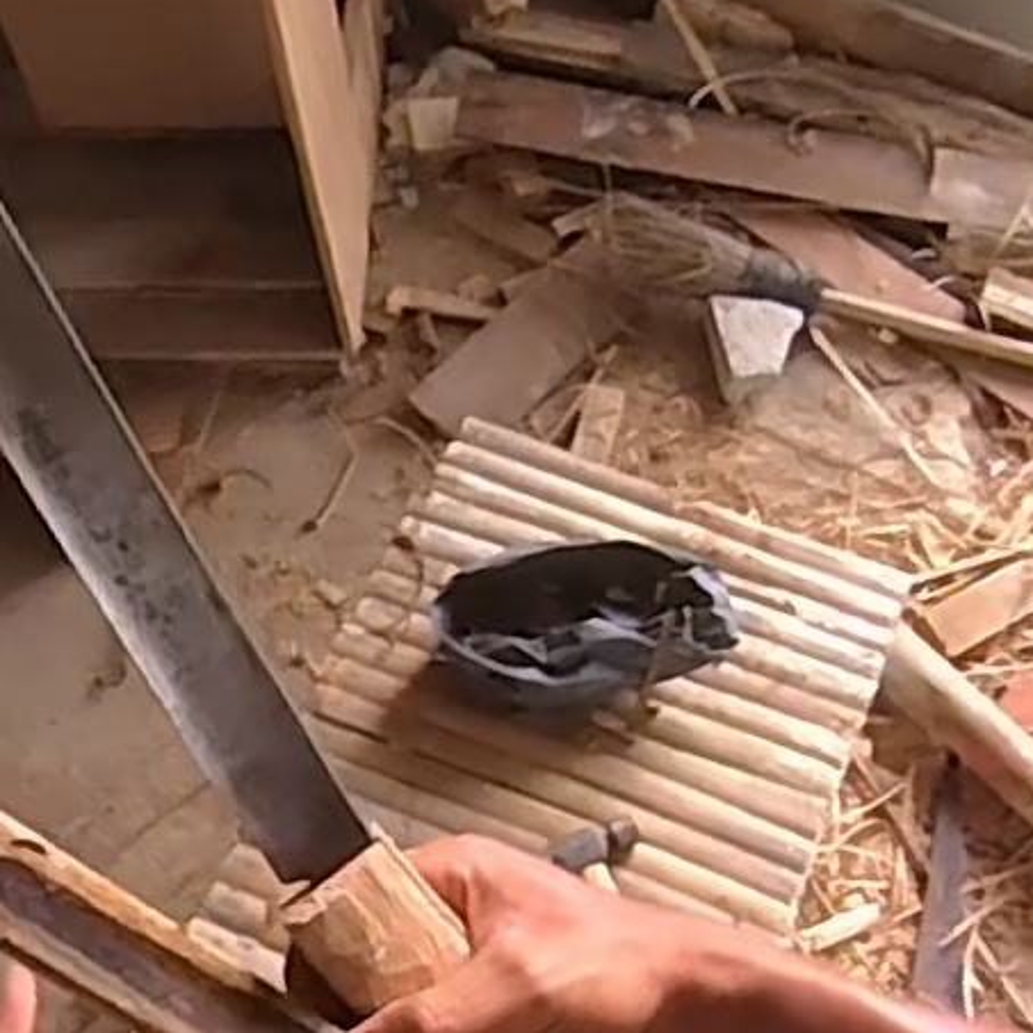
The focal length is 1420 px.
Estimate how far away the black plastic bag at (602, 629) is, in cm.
110.7
